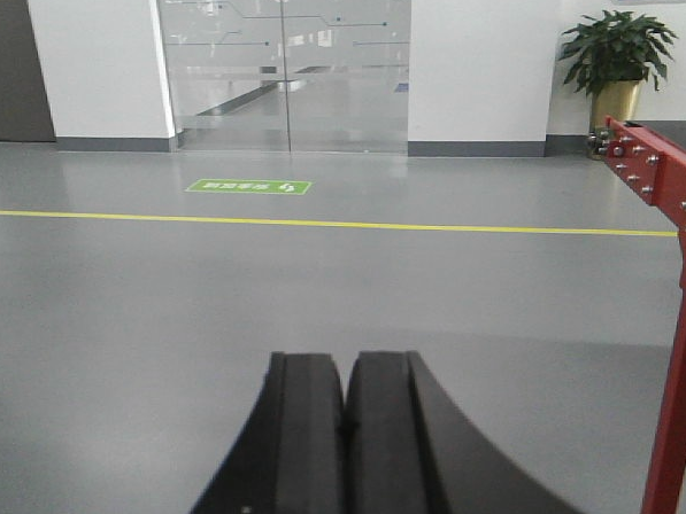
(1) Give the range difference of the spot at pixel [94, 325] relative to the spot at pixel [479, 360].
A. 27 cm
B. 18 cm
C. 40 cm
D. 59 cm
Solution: A.
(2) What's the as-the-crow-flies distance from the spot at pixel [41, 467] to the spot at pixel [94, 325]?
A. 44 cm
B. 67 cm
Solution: B.
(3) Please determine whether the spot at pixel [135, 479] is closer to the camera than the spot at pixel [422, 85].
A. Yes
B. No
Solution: A.
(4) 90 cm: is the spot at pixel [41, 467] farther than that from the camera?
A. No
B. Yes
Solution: B.
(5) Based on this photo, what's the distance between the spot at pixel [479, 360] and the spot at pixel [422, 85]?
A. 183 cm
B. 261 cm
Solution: B.
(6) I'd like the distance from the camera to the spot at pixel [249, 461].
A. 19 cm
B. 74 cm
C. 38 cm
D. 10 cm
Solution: D.
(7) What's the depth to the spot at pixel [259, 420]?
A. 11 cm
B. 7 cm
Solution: A.
